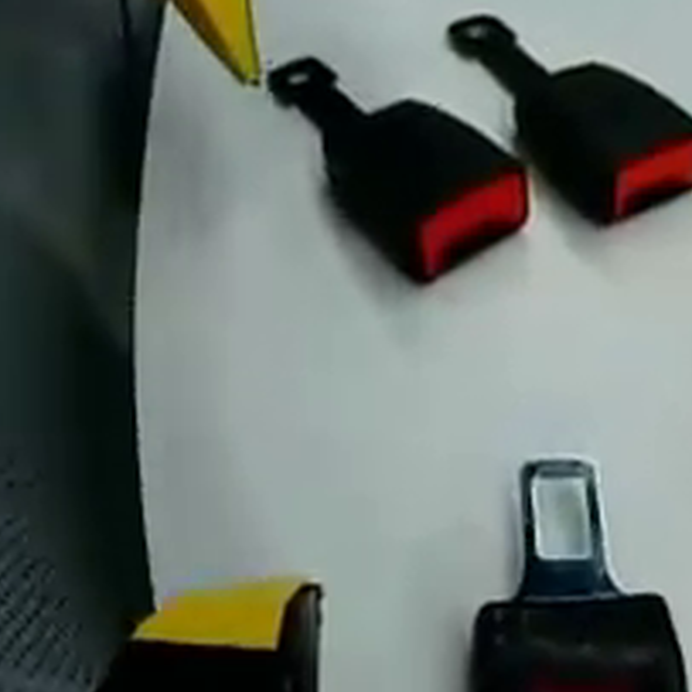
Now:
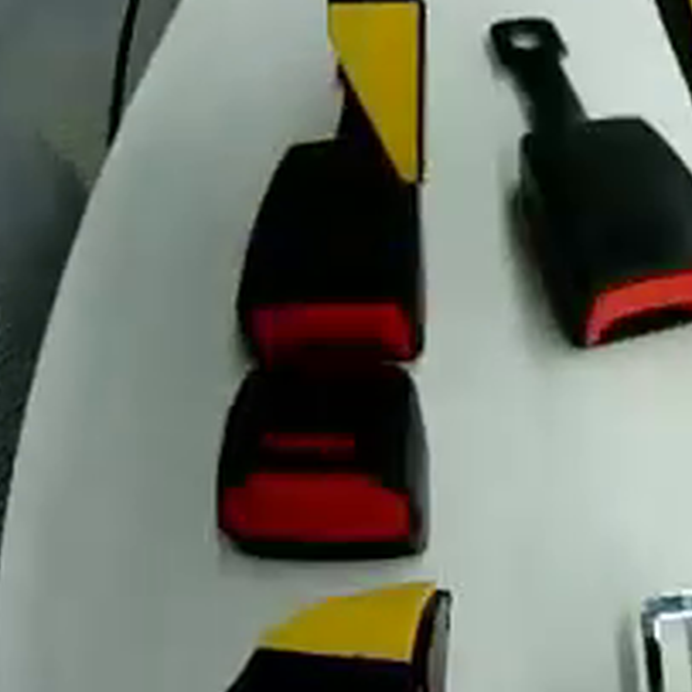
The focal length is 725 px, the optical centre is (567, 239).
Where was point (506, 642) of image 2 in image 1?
[632, 446]
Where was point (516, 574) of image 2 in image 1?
[620, 394]
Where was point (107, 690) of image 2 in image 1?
hidden
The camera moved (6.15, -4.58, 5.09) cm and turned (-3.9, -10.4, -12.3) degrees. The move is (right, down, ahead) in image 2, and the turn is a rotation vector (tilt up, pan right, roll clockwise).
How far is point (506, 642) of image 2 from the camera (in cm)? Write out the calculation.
Match in image 1: (632, 446)
Lens distortion: too large to triangulate
Estimated depth ≈ 16.3 cm
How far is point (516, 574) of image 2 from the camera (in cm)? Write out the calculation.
Match in image 1: (620, 394)
Lens distortion: too large to triangulate
Estimated depth ≈ 17.4 cm
